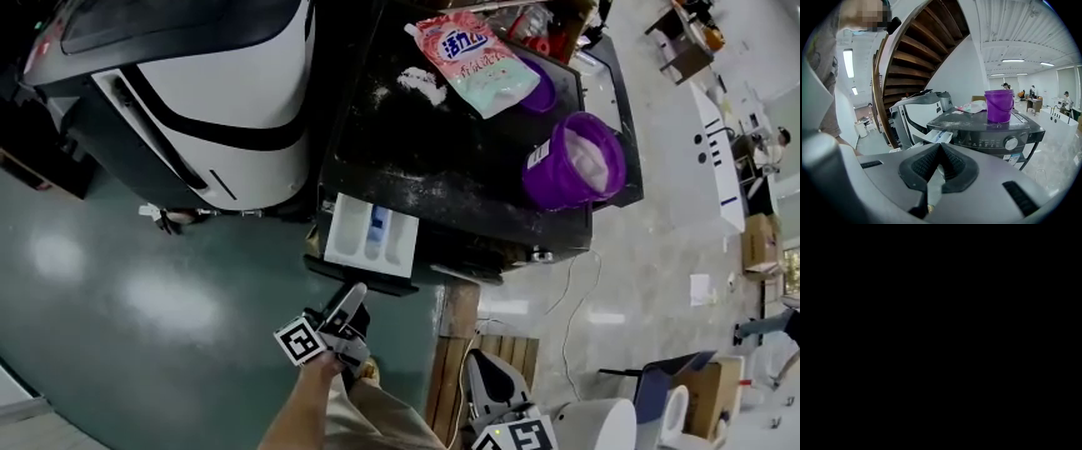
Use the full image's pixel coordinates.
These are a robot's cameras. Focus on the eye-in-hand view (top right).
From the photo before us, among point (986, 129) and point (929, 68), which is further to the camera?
point (929, 68)

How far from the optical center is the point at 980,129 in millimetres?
267

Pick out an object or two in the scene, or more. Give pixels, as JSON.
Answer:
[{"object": "open drawer", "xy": [936, 136]}]

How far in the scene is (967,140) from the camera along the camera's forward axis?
0.966 feet

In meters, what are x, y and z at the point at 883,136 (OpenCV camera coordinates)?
(-1.654, 0.706, 1.435)

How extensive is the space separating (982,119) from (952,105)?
1.31 m

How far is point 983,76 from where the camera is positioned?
132.1 centimetres

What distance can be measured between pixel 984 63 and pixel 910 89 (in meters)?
3.46

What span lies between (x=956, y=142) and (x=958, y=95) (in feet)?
4.57

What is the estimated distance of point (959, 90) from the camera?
1.52 m

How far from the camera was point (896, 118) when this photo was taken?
764 millimetres

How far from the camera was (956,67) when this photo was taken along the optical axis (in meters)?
1.38

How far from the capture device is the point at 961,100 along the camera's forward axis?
156.8cm

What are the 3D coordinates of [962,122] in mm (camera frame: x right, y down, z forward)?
(122, 65, 380)

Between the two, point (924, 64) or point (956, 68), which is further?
point (956, 68)

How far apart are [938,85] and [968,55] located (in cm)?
105.1

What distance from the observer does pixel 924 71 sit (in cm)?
154.8

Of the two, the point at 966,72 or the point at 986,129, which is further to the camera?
the point at 966,72
